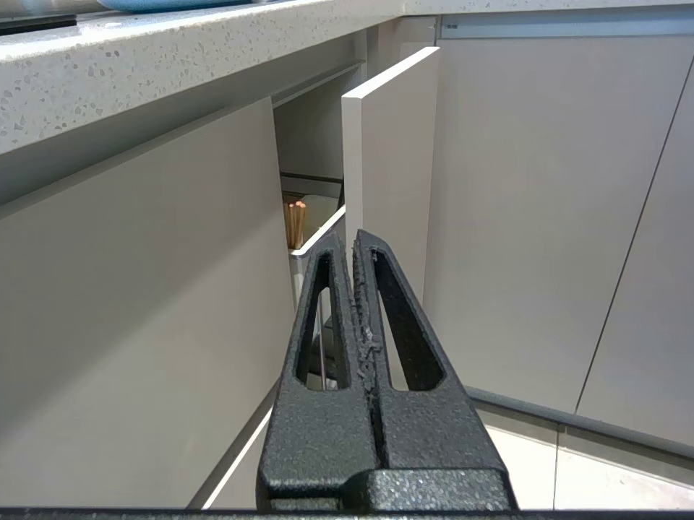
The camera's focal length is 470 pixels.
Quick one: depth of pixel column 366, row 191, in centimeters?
48 cm or so.
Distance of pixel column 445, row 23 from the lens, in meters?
Close to 0.68 m.
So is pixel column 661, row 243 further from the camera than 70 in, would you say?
no
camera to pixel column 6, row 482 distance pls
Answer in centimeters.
Pixel column 6, row 482 sits about 28 cm away.
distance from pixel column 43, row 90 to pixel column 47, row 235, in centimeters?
~9 cm
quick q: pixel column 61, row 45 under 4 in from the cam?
no
